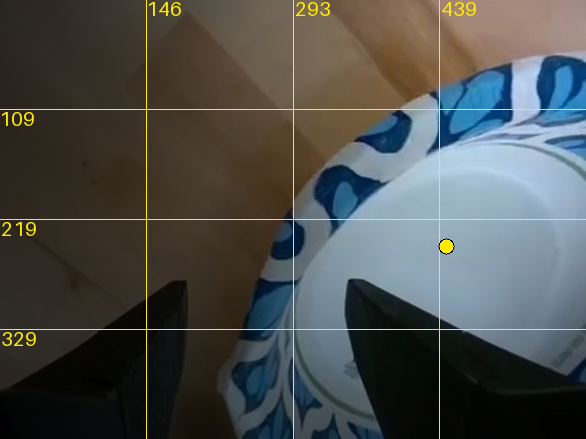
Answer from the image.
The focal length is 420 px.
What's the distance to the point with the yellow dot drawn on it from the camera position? 0.169 metres.
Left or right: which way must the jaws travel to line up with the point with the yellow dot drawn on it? Right.
